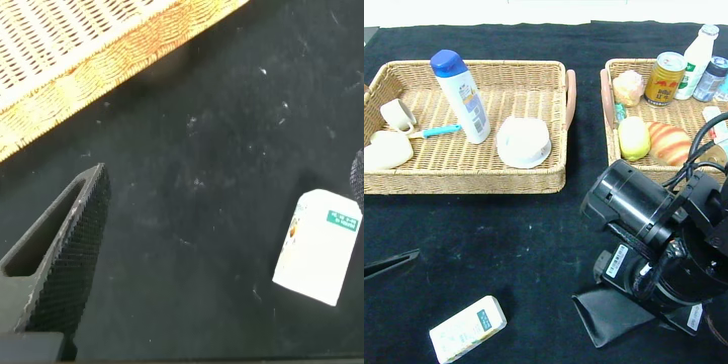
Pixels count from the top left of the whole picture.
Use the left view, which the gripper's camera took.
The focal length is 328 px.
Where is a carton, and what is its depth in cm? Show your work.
Position in the image: (318, 246)
Opposite edges: (303, 293), (336, 193)
Apparent size = √((336 − 303)² + (293 − 193)²) = 105 px
Actual size ≈ 7.8 cm
Distance = focal length × actual size ÷ apparent size = 328 × 7.8 ÷ 105 = 24.4 cm
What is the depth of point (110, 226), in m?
0.277
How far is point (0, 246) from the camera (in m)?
0.271
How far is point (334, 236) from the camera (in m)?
0.241
